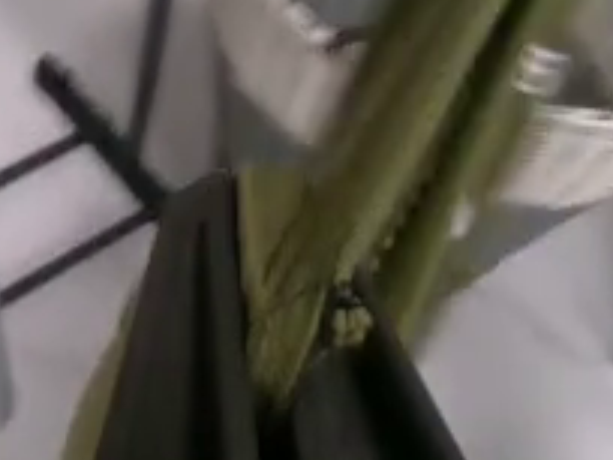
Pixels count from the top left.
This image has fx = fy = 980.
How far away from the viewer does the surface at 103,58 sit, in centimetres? 131.7 centimetres
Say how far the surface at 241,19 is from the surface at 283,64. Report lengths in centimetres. 7.0 centimetres
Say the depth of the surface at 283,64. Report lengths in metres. 0.846 metres
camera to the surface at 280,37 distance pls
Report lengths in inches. 33.1 inches
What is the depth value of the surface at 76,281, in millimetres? 1125 millimetres
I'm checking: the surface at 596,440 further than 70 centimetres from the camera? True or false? true
